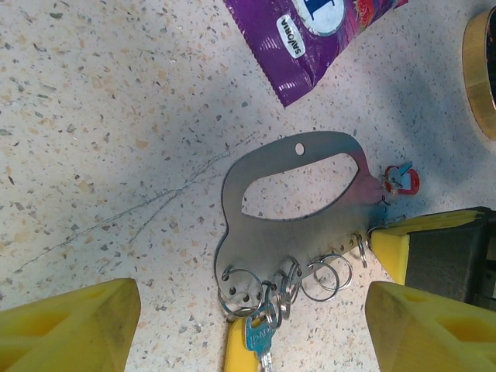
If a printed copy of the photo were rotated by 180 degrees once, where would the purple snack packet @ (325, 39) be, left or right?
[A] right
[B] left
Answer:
B
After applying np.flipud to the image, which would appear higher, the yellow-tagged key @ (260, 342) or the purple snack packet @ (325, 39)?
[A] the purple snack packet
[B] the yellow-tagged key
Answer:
B
